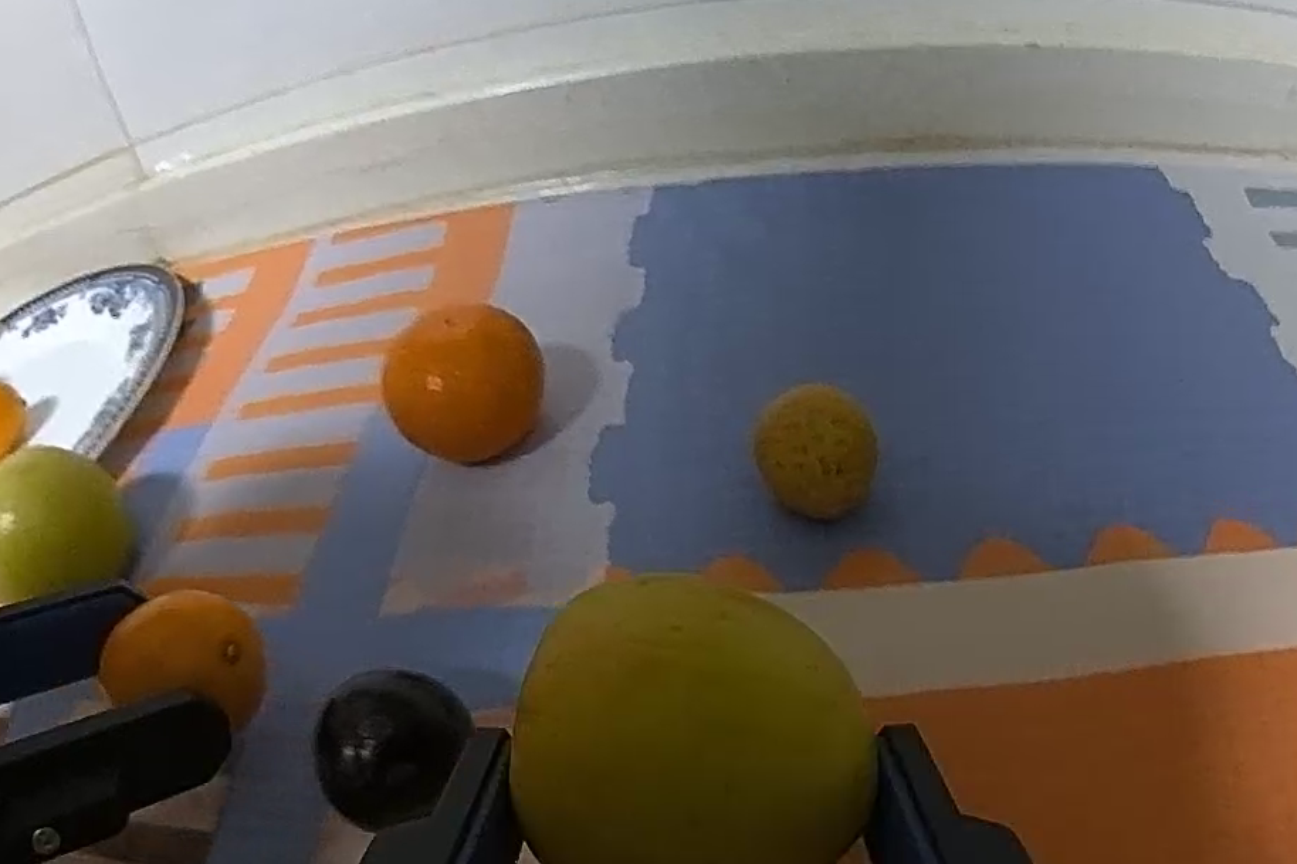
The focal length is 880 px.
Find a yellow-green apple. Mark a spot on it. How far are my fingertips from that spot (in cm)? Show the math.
Where the fingertips would meet: pixel (701, 752), depth ≈ 12.9 cm
Yellow-green apple: pixel (691, 742), depth ≈ 9.3 cm
Forward = object depth - fingertip depth = 9.3 - 12.9 = -3.6 cm
Right of the fingertips ≈ -0.1 cm
Down from the fingertips ≈ -1.1 cm
Straight-line distance = √(forward² + right² + down²) = √((-3.6)² + (-0.1)² + (-1.1)²) = 3.8 cm
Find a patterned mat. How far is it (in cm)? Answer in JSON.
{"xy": [1178, 756], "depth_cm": 13.5}
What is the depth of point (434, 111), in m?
0.305
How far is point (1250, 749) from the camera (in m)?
0.132
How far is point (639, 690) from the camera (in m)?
0.097
